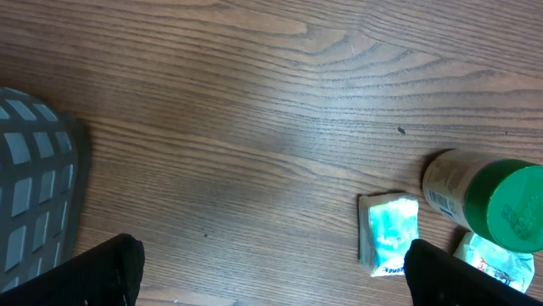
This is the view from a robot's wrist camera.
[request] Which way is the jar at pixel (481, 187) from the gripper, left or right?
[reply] right
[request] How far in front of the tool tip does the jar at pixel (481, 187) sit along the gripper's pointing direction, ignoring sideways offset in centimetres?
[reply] 9.9
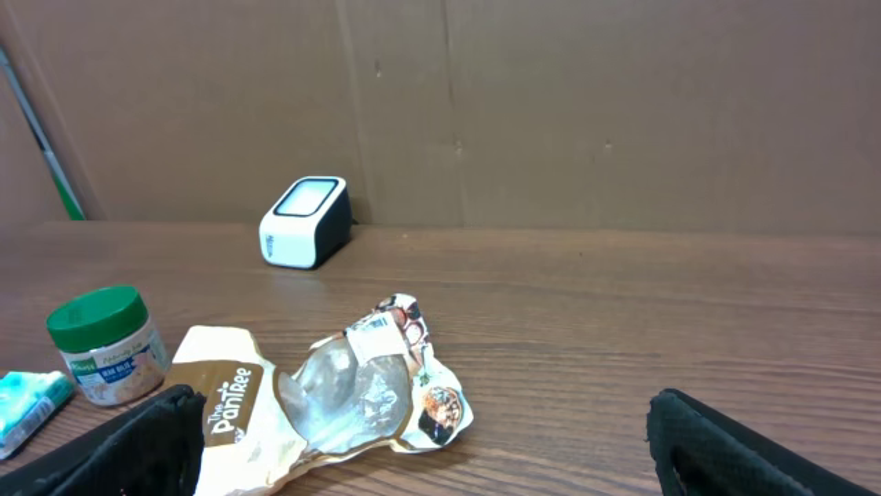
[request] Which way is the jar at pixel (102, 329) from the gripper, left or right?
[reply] left
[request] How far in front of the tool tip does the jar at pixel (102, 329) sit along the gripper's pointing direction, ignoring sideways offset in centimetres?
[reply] 21.8
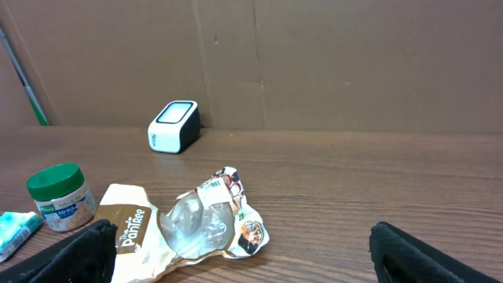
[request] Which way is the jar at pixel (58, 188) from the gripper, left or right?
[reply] left
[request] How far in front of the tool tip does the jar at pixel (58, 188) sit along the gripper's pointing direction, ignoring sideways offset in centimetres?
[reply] 21.8
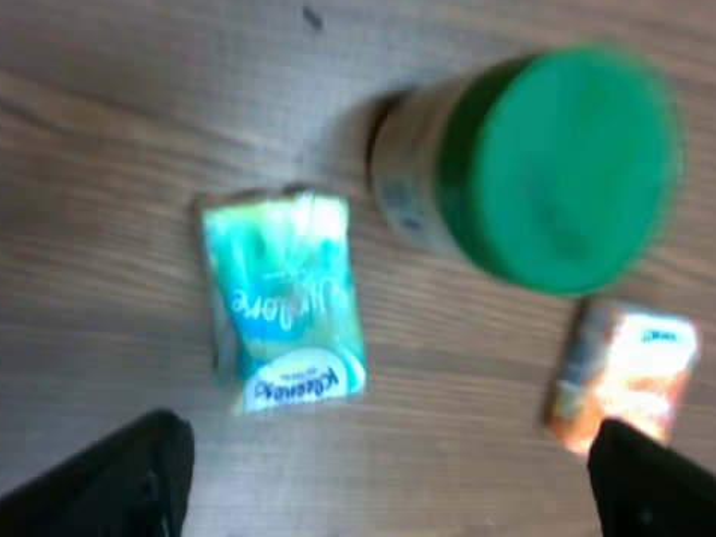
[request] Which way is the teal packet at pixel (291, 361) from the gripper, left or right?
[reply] left
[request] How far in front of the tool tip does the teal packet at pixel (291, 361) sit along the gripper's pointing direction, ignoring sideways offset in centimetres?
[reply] 6.3
